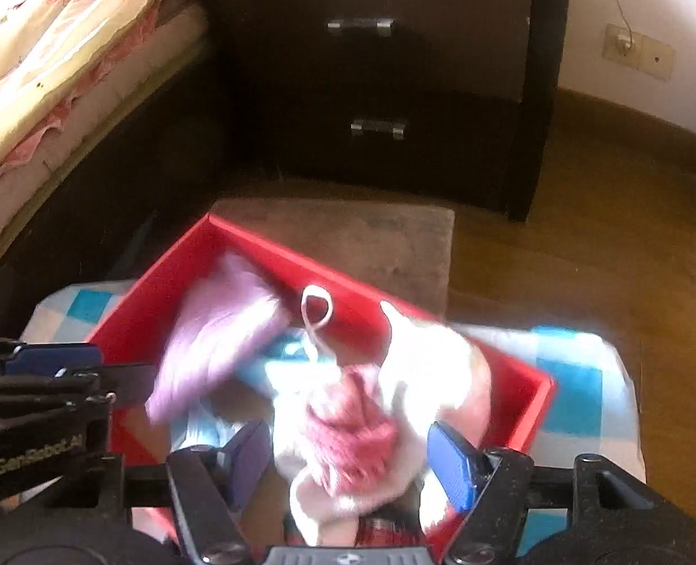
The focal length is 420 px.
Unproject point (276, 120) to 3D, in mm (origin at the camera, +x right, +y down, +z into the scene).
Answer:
(-127, -292, 718)

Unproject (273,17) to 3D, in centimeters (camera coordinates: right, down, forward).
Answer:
(-11.0, -40.1, 54.1)

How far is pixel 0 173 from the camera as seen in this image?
0.336 meters

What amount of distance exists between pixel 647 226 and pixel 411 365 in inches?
28.76

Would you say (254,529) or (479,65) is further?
(479,65)

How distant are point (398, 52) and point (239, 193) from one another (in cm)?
43.9

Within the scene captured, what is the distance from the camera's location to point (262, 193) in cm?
82.9

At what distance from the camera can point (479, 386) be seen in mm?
222

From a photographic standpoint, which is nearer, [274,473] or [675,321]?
[274,473]

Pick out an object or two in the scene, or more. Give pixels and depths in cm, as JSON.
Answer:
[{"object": "red box", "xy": [532, 407], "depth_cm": 20.4}, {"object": "pink knit hat", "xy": [350, 424], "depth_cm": 21.6}]

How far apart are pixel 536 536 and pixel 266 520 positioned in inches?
6.71

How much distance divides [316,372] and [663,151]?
39.66 inches

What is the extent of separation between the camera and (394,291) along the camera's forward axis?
1.179 ft

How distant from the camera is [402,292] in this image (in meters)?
0.358

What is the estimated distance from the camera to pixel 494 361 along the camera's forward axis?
0.732ft

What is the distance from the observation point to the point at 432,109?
1.945 feet

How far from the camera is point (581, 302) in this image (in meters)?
0.602

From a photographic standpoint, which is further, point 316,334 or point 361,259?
point 361,259
